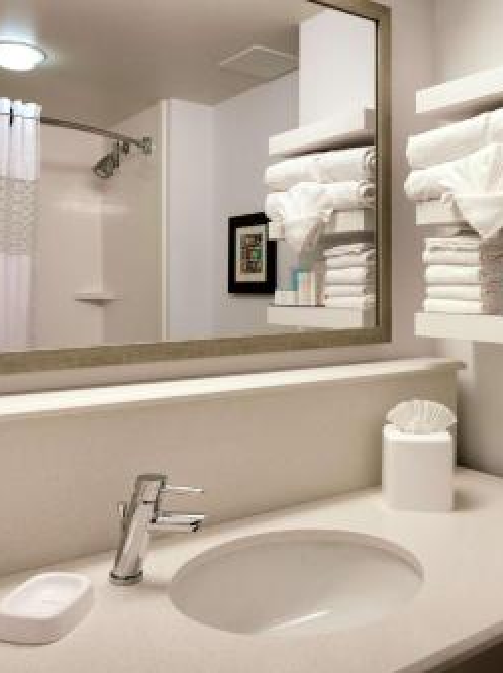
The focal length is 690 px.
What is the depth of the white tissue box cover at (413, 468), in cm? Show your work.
Edge pixels: (417, 433), (417, 511)
Physical size ≈ 15.2 cm
Size in the image = 511 - 433 = 78 px
Distance = focal length · physical size / size in the image = 690 · 15.2 / 78 = 134.5 cm
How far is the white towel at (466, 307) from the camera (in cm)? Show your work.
Edge pixels: (422, 305), (500, 309)
Physical size ≈ 16.0 cm
Size in the image = √((500 - 422)² + (309 - 305)²) = 78 px
Distance = focal length · physical size / size in the image = 690 · 16.0 / 78 = 141.5 cm
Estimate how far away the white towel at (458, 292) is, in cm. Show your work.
Edge pixels: (425, 293), (501, 292)
Physical size ≈ 15.5 cm
Size in the image = √((501 - 425)² + (293 - 292)²) = 76 px
Distance = focal length · physical size / size in the image = 690 · 15.5 / 76 = 140.7 cm
